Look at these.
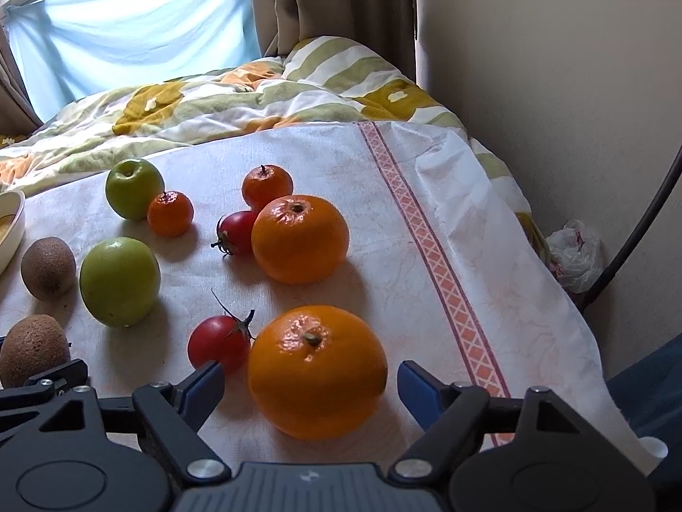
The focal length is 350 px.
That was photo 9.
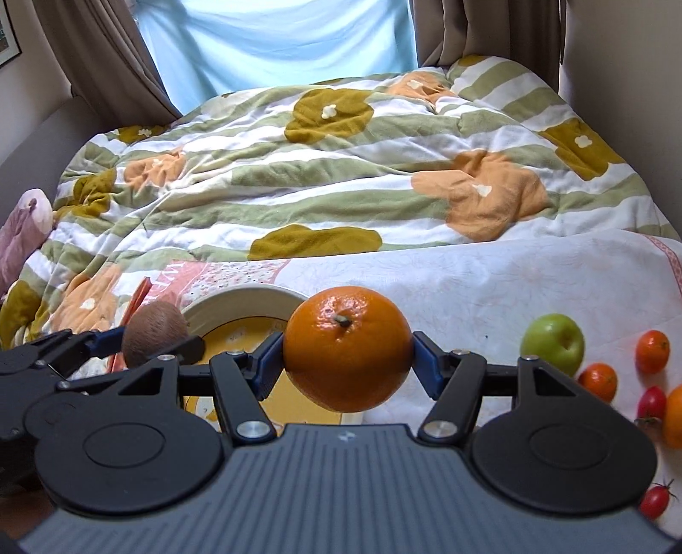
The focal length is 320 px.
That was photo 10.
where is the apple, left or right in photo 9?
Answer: left
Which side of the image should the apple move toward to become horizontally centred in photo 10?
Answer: left
